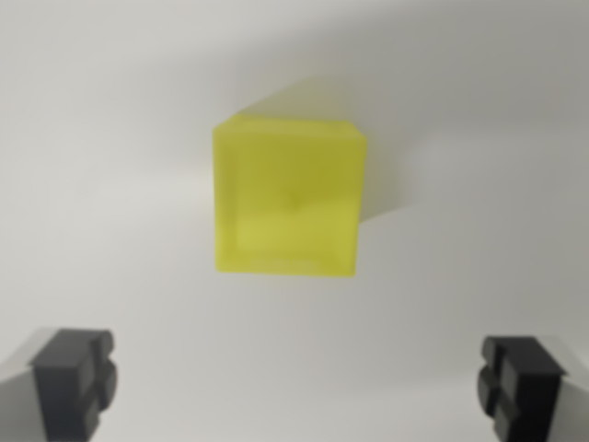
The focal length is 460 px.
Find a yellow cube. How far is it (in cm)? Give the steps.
Location: (289, 175)
Edge pixels: (214, 191), (359, 199)
Size in pixels = √((359 - 214)² + (199 - 191)²) = 145 px
Real size ≈ 5.2 cm
Depth = focal length · real size / size in pixels = 460 · 5.2 / 145 = 16.5 cm
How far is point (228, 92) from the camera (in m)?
0.203
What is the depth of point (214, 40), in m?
0.196
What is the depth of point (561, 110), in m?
0.209
